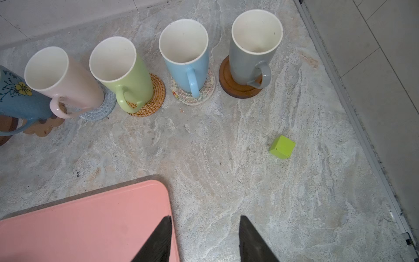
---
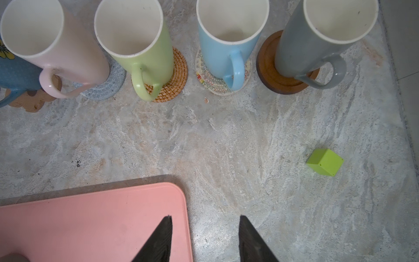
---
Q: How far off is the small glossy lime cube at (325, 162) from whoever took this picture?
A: around 0.230 m
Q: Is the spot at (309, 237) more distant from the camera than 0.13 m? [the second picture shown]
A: yes
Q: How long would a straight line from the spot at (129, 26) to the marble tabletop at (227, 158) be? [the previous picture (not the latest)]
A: around 0.422 m
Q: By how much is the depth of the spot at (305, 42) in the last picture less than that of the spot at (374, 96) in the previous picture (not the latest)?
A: 0.135 m
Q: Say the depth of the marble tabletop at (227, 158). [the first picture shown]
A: around 0.307 m
